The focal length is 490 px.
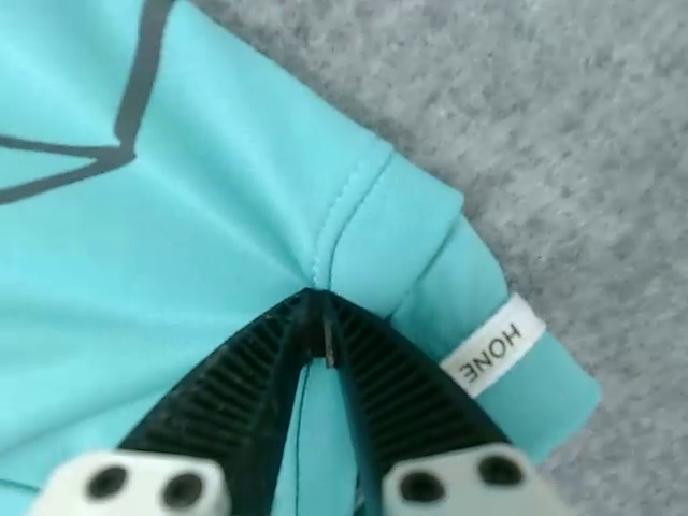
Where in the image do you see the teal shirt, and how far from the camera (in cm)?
[162,238], 11.3 cm

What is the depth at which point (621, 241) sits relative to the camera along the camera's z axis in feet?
0.375

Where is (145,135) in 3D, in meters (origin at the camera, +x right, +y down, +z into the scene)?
(-0.041, -0.024, 0.104)

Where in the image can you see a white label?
(497, 346)

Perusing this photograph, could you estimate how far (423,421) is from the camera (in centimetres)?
8.8

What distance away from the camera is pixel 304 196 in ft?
0.357

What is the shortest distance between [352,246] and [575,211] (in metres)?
0.051

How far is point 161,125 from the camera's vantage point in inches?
4.05

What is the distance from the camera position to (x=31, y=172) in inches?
4.14

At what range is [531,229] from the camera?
0.371ft

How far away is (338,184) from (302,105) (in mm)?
18

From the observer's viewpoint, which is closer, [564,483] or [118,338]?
[118,338]

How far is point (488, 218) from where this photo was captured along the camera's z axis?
0.112 metres

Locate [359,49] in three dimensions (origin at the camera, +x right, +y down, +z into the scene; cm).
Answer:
(0.4, -4.0, 9.7)

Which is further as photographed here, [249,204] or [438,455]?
[249,204]

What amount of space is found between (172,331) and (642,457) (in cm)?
14.0

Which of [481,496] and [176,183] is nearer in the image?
[481,496]

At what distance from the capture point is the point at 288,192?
10.8 cm

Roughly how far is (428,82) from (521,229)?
40 mm
